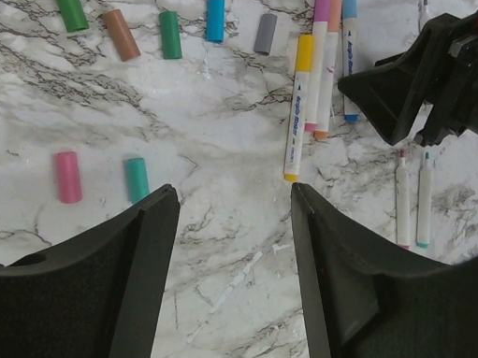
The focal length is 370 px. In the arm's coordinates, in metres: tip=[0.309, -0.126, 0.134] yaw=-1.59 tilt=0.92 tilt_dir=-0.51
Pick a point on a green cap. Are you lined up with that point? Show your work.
Green cap: at (169, 24)
Where the gripper would land if lowered vertically: (146, 158)
Offset right in the image ≈ 0.014 m
Offset up in the image ≈ 0.089 m
Image right, in the arm's axes = (cos(yaw), sin(yaw)) = (cos(-1.59), sin(-1.59)) = (-0.019, -1.000)
Image up, in the arm's axes = (-sin(yaw), cos(yaw)) = (1.000, -0.019)
Move = offset right · image right + offset up · image up = 0.014 · (-0.019, -1.000) + 0.089 · (1.000, -0.019) = (0.089, -0.016) m
New position = tip + move = (0.309, -0.126) + (0.089, -0.016) = (0.398, -0.142) m
Distance to move = √(0.089² + (-0.016)²) = 0.090 m
Lined up (within 0.02 m)? 0.090 ≥ 0.02, so no
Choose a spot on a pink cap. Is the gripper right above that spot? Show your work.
Pink cap: at (65, 160)
Where the gripper would land if lowered vertically: (146, 158)
Offset right in the image ≈ -0.050 m
Offset up in the image ≈ 0.003 m
Image right, in the arm's axes = (cos(yaw), sin(yaw)) = (cos(-1.59), sin(-1.59)) = (-0.019, -1.000)
Image up, in the arm's axes = (-sin(yaw), cos(yaw)) = (1.000, -0.019)
Move = offset right · image right + offset up · image up = -0.050 · (-0.019, -1.000) + 0.003 · (1.000, -0.019) = (0.004, 0.050) m
New position = tip + move = (0.309, -0.126) + (0.004, 0.050) = (0.313, -0.076) m
Distance to move = √(0.004² + 0.050²) = 0.050 m
Lined up (within 0.02 m)? 0.050 ≥ 0.02, so no
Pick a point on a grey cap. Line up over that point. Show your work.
Grey cap: at (263, 43)
Where the gripper would land if lowered vertically: (146, 158)
Offset right in the image ≈ 0.089 m
Offset up in the image ≈ 0.084 m
Image right, in the arm's axes = (cos(yaw), sin(yaw)) = (cos(-1.59), sin(-1.59)) = (-0.019, -1.000)
Image up, in the arm's axes = (-sin(yaw), cos(yaw)) = (1.000, -0.019)
Move = offset right · image right + offset up · image up = 0.089 · (-0.019, -1.000) + 0.084 · (1.000, -0.019) = (0.082, -0.091) m
New position = tip + move = (0.309, -0.126) + (0.082, -0.091) = (0.391, -0.217) m
Distance to move = √(0.082² + (-0.091)²) = 0.122 m
Already lined up (within 0.02 m)? 0.122 ≥ 0.02, so no
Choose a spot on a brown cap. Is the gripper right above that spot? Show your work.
Brown cap: at (118, 28)
Where the gripper would land if lowered vertically: (146, 158)
Offset right in the image ≈ -0.019 m
Offset up in the image ≈ 0.083 m
Image right, in the arm's axes = (cos(yaw), sin(yaw)) = (cos(-1.59), sin(-1.59)) = (-0.019, -1.000)
Image up, in the arm's axes = (-sin(yaw), cos(yaw)) = (1.000, -0.019)
Move = offset right · image right + offset up · image up = -0.019 · (-0.019, -1.000) + 0.083 · (1.000, -0.019) = (0.083, 0.017) m
New position = tip + move = (0.309, -0.126) + (0.083, 0.017) = (0.392, -0.109) m
Distance to move = √(0.083² + 0.017²) = 0.085 m
Lined up (within 0.02 m)? 0.085 ≥ 0.02, so no
